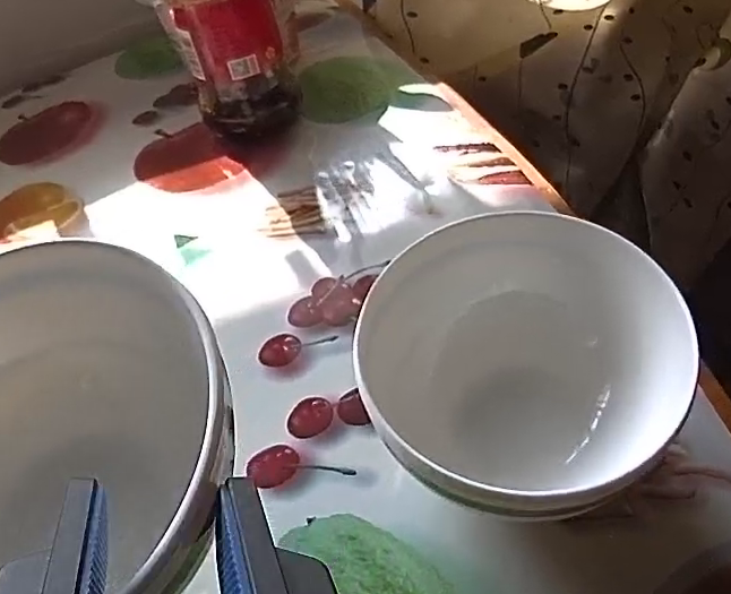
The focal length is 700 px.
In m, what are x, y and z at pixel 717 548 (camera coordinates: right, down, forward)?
(0.131, 0.083, 0.212)

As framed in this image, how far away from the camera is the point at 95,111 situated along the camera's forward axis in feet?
1.607

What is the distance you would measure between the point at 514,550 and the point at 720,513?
0.262 feet

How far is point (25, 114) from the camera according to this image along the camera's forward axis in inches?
20.19

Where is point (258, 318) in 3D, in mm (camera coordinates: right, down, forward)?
(-48, 10, 313)

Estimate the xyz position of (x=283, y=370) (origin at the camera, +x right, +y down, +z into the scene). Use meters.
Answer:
(-0.034, 0.031, 0.290)

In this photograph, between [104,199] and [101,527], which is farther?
[104,199]

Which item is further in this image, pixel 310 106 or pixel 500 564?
pixel 310 106

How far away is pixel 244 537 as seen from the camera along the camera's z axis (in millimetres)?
99

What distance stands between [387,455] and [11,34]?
51.1 cm

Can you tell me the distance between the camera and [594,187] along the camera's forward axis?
514 mm

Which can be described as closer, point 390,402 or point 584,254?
point 390,402

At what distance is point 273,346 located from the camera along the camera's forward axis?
11.86 inches

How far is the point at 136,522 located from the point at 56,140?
1.371 feet

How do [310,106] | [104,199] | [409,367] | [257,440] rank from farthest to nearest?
[310,106], [104,199], [257,440], [409,367]

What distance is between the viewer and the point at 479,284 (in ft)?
0.812

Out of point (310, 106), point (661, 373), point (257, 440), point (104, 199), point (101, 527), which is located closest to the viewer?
point (101, 527)

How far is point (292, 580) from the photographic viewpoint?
92mm

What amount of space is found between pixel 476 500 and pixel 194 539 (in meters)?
0.092

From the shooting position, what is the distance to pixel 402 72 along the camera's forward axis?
454mm

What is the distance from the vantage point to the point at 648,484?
9.19 inches

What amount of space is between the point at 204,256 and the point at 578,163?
1.007 ft

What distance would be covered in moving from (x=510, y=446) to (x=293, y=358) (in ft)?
0.335
